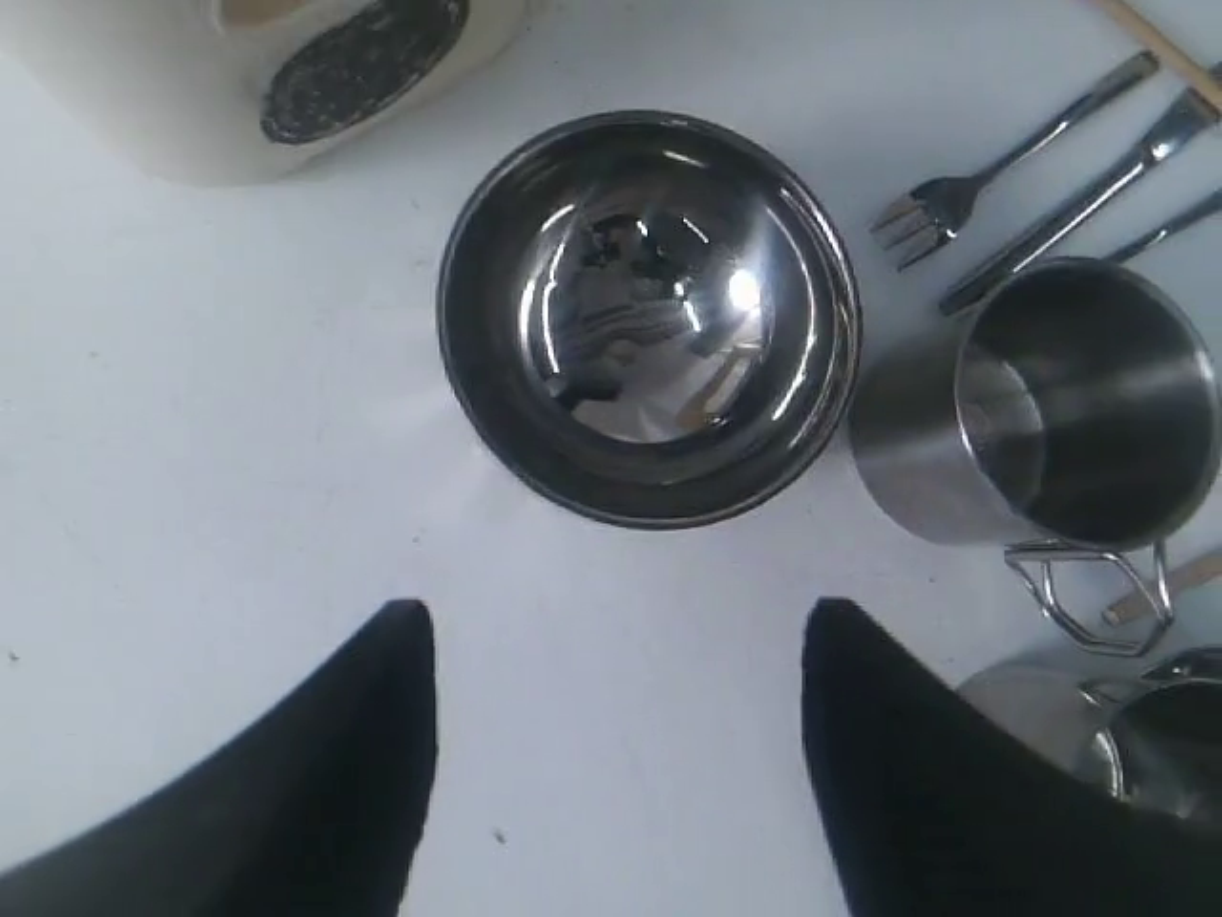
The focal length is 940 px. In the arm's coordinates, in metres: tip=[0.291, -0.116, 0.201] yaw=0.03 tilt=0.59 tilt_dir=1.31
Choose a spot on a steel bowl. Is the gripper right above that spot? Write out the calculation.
Steel bowl: at (652, 314)
Spot straight below the gripper: (504, 633)
Error right in the picture ≈ 0.038 m
Error up in the picture ≈ 0.093 m
Picture right, in the arm's axes = (cos(yaw), sin(yaw)) = (cos(0.03), sin(0.03)) = (1.000, 0.030)
Picture up, in the arm's axes = (-sin(yaw), cos(yaw)) = (-0.030, 1.000)
Move = error right × picture right + error up × picture up = 0.038 × (1.000, 0.030) + 0.093 × (-0.030, 1.000) = (0.035, 0.094) m
Target = tip + move = (0.291, -0.116) + (0.035, 0.094) = (0.326, -0.022) m
Length of the move = √(0.035² + 0.094²) = 0.100 m
Lined up (within 0.02 m)? 0.100 ≥ 0.02, so no
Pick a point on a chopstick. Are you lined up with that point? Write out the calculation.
Chopstick: at (1190, 75)
Spot straight below the gripper: (504, 633)
Error right in the picture ≈ 0.267 m
Error up in the picture ≈ 0.217 m
Picture right, in the arm's axes = (cos(yaw), sin(yaw)) = (cos(0.03), sin(0.03)) = (1.000, 0.030)
Picture up, in the arm's axes = (-sin(yaw), cos(yaw)) = (-0.030, 1.000)
Move = error right × picture right + error up × picture up = 0.267 × (1.000, 0.030) + 0.217 × (-0.030, 1.000) = (0.260, 0.225) m
Target = tip + move = (0.291, -0.116) + (0.260, 0.225) = (0.551, 0.109) m
Length of the move = √(0.260² + 0.225²) = 0.344 m
Lined up (within 0.02 m)? 0.344 ≥ 0.02, so no
